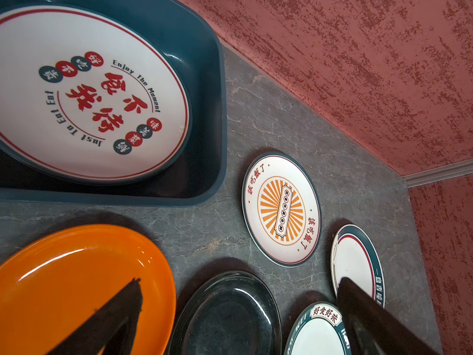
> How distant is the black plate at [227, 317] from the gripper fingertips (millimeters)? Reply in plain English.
The Euclidean distance from the gripper fingertips to the black plate at [227, 317] is 190 mm.
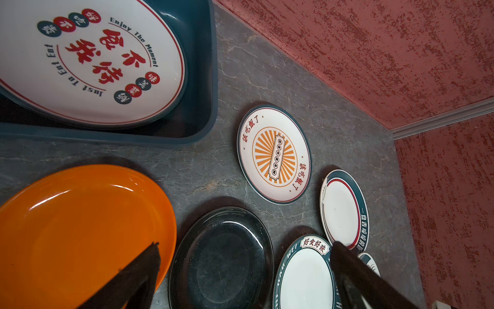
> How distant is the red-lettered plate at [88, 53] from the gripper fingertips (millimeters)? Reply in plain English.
The Euclidean distance from the gripper fingertips to the red-lettered plate at [88, 53] is 277 mm.
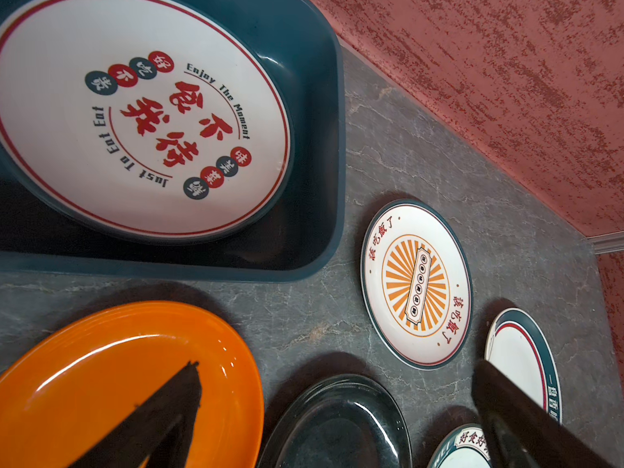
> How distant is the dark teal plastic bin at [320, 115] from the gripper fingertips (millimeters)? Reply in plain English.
The Euclidean distance from the gripper fingertips to the dark teal plastic bin at [320, 115] is 228 mm.
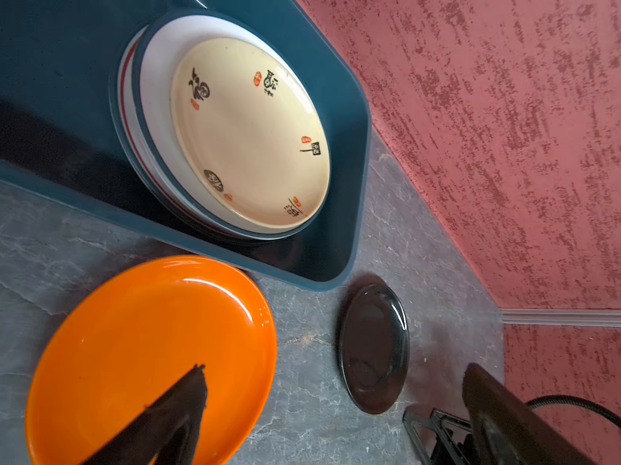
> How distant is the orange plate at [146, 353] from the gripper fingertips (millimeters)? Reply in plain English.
The Euclidean distance from the gripper fingertips to the orange plate at [146, 353] is 158 mm.
